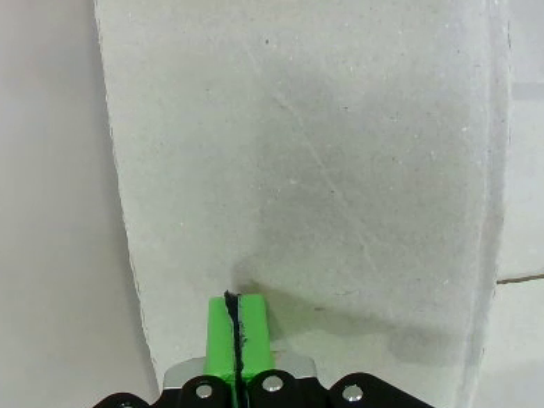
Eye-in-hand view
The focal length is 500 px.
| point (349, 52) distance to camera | 13.5 centimeters. |
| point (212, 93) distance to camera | 14.1 centimeters. |
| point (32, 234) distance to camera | 21.3 centimeters. |
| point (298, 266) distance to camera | 15.6 centimeters. |
